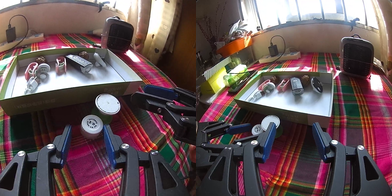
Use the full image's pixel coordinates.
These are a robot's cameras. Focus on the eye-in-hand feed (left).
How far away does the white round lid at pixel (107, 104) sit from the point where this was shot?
127 mm
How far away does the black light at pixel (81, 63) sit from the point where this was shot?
198 mm
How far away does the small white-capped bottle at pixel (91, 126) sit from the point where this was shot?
115 mm
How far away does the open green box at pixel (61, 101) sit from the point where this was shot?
132 mm
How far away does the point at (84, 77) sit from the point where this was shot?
204 mm
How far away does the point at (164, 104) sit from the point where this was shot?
90 mm
